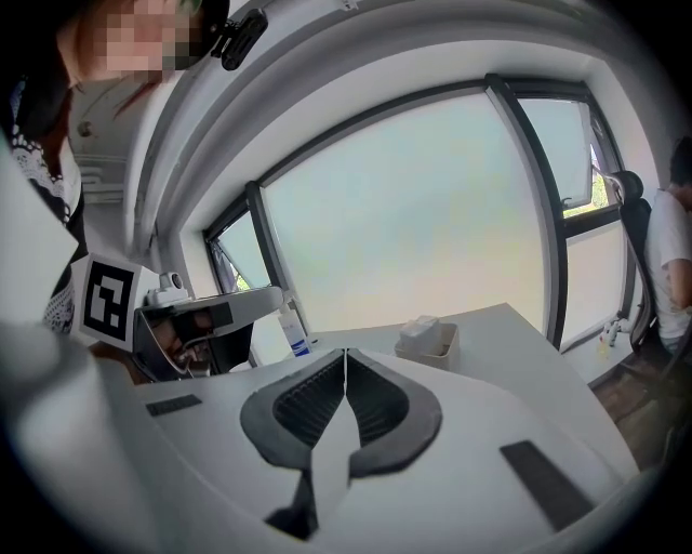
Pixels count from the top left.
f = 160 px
What's nearer the camera in this picture, the container at <435, 350> or point <396, 180>?
Answer: The container at <435, 350>
For point <322, 261> and point <487, 260>, whose distance to the camera is larger?
Answer: Point <322, 261>
Straight-line distance, point <487, 260> to the container at <435, 350>, in millimetres?
Answer: About 672mm
In three-dimensional space, how far apart are point <396, 180> and point <322, 261>, in millimetres?
Answer: About 630mm
Please tell me whether point <320, 247> or point <252, 304> is farther from the camera.
Answer: Point <320, 247>
Distance of point <433, 198> from the lens, in millimetres?
Answer: About 725mm
Estimate the camera's range to point <477, 265>. I need it in millimetres.
Answer: About 714mm
